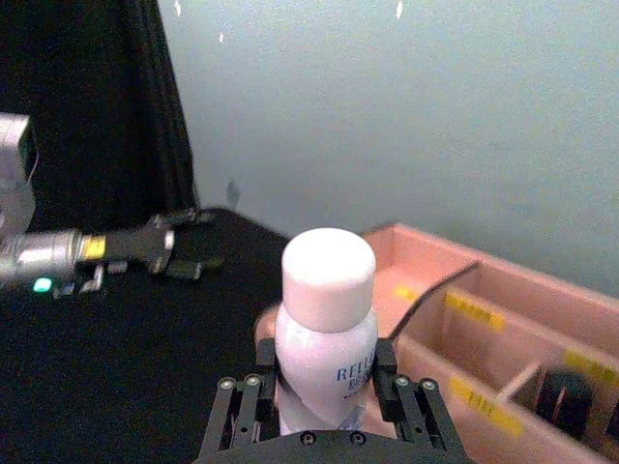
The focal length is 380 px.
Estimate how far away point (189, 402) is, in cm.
38.4
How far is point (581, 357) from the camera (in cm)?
24.4
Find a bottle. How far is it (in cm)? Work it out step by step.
Pixel: (325, 323)
Edges: (274, 332), (376, 329)
Size in pixels = √((376 − 274)² + (332 − 329)²) = 102 px
Physical size ≈ 3.7 cm
Depth = focal length × physical size ÷ size in pixels = 380 × 3.7 ÷ 102 = 13.8 cm
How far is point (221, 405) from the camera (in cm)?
12.5
